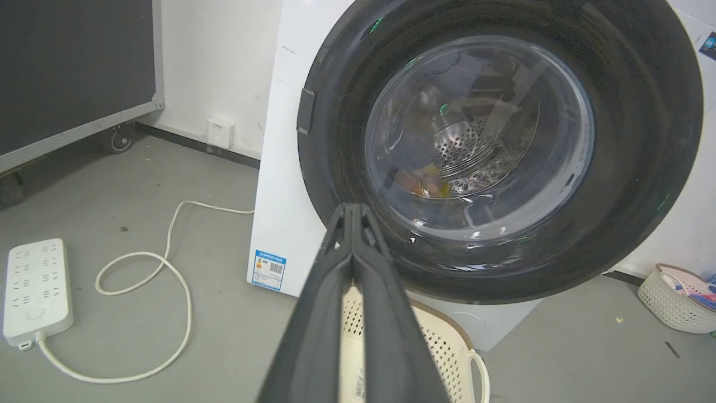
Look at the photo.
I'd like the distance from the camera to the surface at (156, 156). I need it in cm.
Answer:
approximately 102 cm
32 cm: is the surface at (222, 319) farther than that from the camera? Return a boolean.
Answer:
true
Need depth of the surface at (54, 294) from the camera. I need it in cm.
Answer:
approximately 50 cm
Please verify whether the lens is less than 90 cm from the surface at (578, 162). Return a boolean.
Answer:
true
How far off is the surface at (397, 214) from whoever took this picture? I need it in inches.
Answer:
approximately 20 in
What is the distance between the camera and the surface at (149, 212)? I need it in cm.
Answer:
approximately 79 cm
